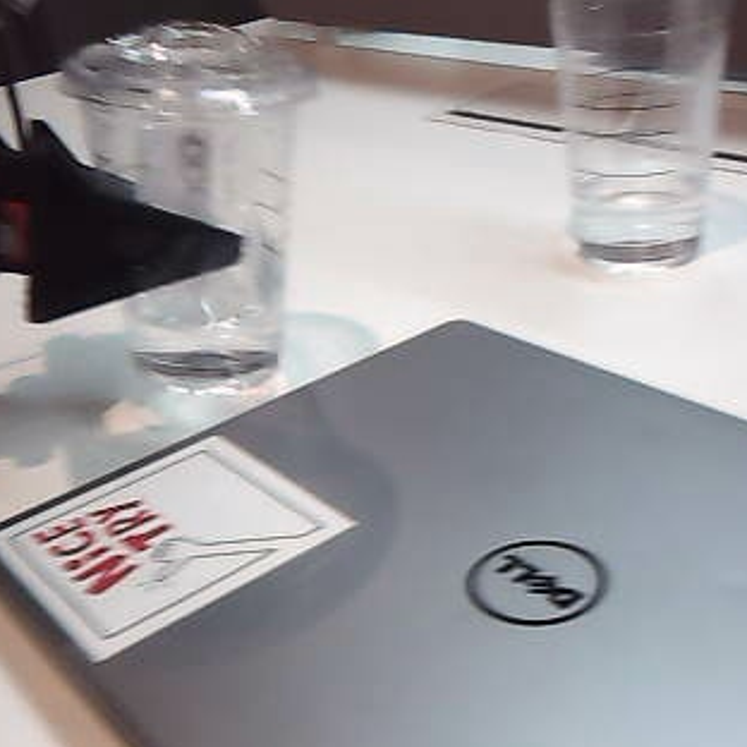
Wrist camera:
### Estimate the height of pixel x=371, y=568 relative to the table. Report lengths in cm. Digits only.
2.1

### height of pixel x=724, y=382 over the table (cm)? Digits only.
0.0

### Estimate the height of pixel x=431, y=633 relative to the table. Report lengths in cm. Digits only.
2.2

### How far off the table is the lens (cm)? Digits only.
21.7

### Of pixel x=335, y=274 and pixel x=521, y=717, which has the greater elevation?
pixel x=521, y=717

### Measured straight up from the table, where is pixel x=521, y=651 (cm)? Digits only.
2.2

